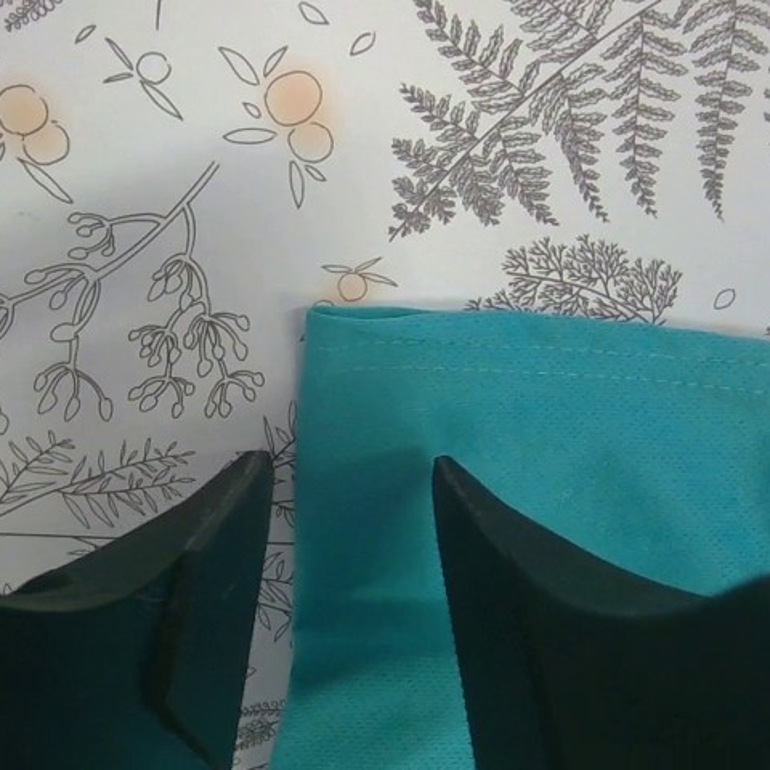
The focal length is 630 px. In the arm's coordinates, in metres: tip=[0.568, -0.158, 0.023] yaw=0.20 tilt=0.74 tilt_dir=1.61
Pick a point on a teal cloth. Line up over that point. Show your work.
Teal cloth: at (709, 461)
Spot straight below the gripper: (347, 466)
Error right in the picture: about 0.091 m
Error up in the picture: about -0.001 m
Picture right, in the arm's axes = (cos(yaw), sin(yaw)) = (cos(0.20), sin(0.20)) = (0.980, 0.199)
Picture up, in the arm's axes = (-sin(yaw), cos(yaw)) = (-0.199, 0.980)
Move = error right * picture right + error up * picture up = 0.091 * (0.980, 0.199) + (-0.001) * (-0.199, 0.980) = (0.089, 0.017) m
New position = tip + move = (0.568, -0.158) + (0.089, 0.017) = (0.657, -0.141) m
Distance to move = sqrt(0.089^2 + 0.017^2) = 0.091 m
Lined up before the move (within 0.02 m)? 0.091 >= 0.02, so no
